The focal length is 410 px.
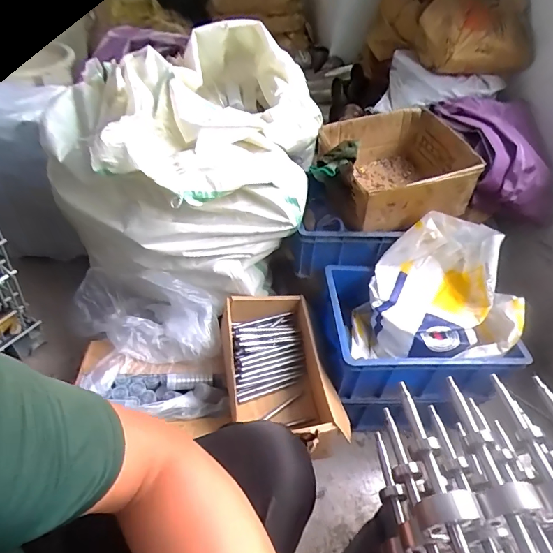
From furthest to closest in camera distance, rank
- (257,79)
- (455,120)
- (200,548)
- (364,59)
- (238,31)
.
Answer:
1. (364,59)
2. (455,120)
3. (257,79)
4. (238,31)
5. (200,548)

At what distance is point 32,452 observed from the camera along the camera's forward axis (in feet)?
0.906

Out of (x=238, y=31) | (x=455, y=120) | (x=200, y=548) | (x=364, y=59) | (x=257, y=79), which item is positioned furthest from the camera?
(x=364, y=59)

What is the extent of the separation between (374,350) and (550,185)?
76.3cm

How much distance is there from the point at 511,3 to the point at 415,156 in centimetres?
52.8

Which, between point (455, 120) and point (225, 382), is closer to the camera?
point (225, 382)

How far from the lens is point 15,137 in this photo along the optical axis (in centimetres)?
104.9

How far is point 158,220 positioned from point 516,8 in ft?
3.868

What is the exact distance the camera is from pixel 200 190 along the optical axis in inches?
32.17

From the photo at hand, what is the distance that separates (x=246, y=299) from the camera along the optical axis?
3.294ft

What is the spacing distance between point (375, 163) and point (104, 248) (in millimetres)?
746

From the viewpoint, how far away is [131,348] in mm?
953

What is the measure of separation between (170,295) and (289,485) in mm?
618

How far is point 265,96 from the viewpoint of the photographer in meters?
1.039

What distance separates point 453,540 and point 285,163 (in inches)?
30.39

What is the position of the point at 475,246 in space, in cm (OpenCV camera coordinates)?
(47.1, -7.2, 97.9)

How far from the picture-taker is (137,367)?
0.948 m

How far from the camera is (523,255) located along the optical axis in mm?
1231

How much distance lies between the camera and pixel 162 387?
3.032ft

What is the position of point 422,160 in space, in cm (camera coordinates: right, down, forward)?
(40.3, -32.0, 113.7)

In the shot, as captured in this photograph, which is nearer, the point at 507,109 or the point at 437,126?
the point at 437,126

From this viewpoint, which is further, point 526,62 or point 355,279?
point 526,62

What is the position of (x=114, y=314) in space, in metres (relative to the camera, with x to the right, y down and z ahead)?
(-0.393, 0.092, 1.000)
